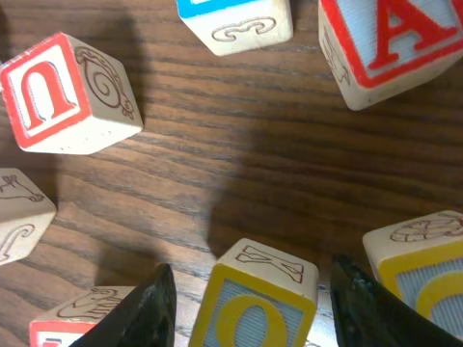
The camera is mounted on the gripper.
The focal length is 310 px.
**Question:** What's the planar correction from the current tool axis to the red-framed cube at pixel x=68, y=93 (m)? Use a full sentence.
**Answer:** Aligning the claw with the red-framed cube at pixel x=68, y=93 in the end effector's frame takes 0.055 meters to the left and 0.053 meters up.

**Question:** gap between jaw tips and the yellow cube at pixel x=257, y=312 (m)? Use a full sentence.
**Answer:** From the fingertips, the distance to the yellow cube at pixel x=257, y=312 comes to 0.013 meters.

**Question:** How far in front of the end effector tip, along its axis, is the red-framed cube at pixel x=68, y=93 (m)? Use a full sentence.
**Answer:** The forward offset of the red-framed cube at pixel x=68, y=93 from the gripper's fingertips along the approach axis is 0.026 meters.

